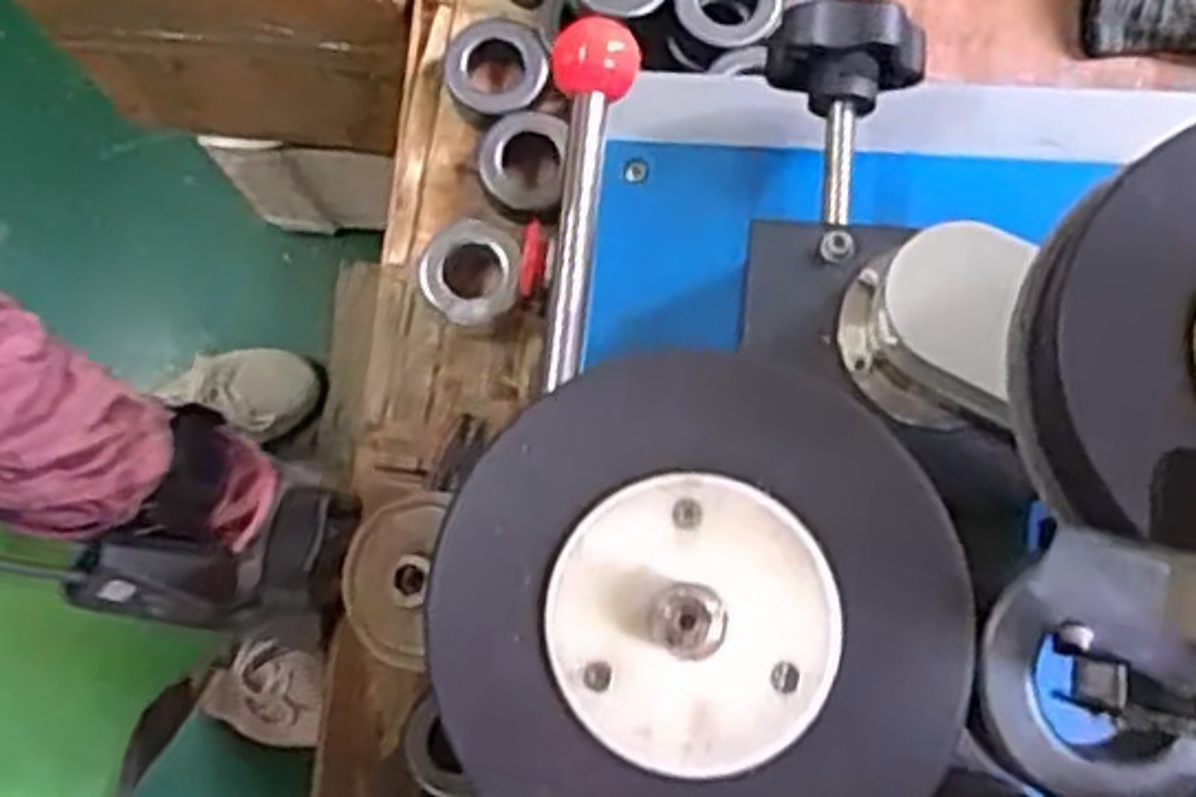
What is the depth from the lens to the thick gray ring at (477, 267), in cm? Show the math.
Edges: (470, 217), (470, 329)
Physical size parallel to the image plane ~ 6.7 cm
Size in the image = 329 - 217 = 112 px
Focal length ~ 1230 px
Depth = focal length * physical size / size in the image = 1230 * 6.7 / 112 = 73.6 cm
